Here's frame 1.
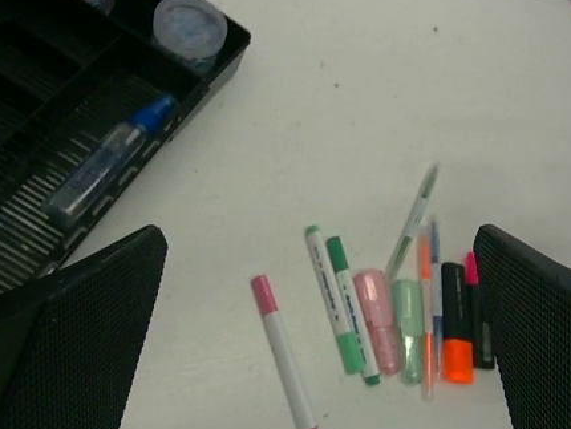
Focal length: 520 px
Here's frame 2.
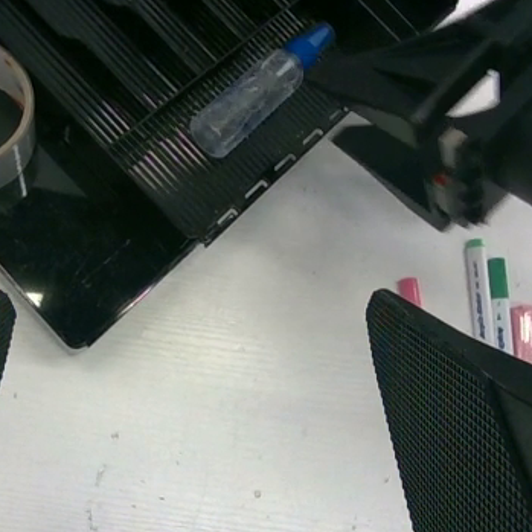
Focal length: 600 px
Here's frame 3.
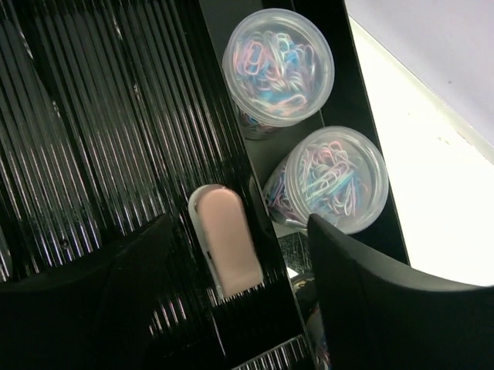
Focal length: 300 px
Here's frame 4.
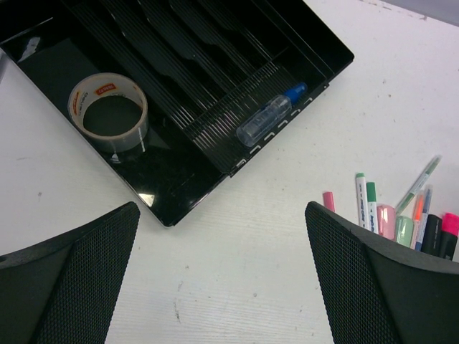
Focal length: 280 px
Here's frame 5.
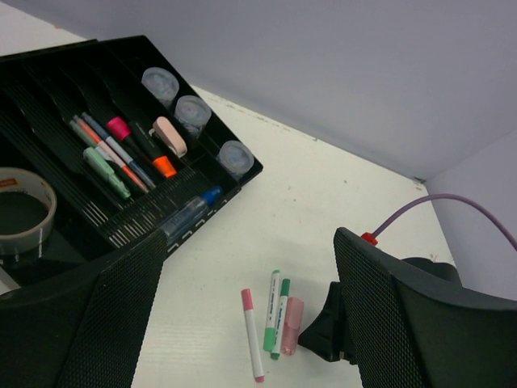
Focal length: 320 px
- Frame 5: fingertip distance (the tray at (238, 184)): 36.0 centimetres
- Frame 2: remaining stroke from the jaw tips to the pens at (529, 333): 14.1 centimetres
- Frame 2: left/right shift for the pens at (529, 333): 23.0 centimetres to the right
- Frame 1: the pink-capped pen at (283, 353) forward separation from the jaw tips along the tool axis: 7.6 centimetres
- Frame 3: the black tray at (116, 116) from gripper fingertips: 10.1 centimetres
